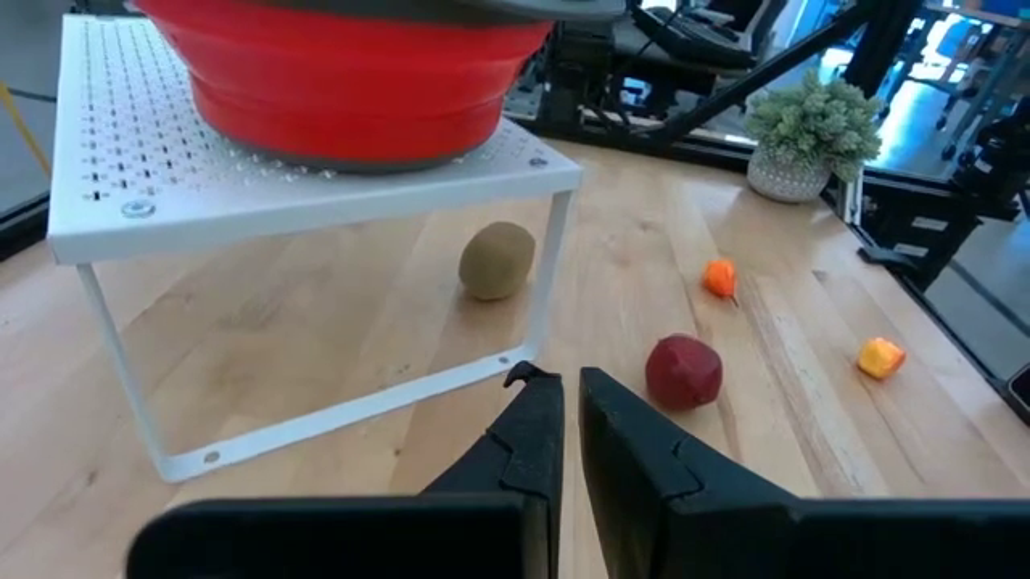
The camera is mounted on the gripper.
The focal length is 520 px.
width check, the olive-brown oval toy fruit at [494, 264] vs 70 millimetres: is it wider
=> no
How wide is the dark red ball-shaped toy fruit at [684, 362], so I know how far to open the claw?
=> 45 millimetres
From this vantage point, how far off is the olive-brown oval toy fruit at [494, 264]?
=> 371 millimetres
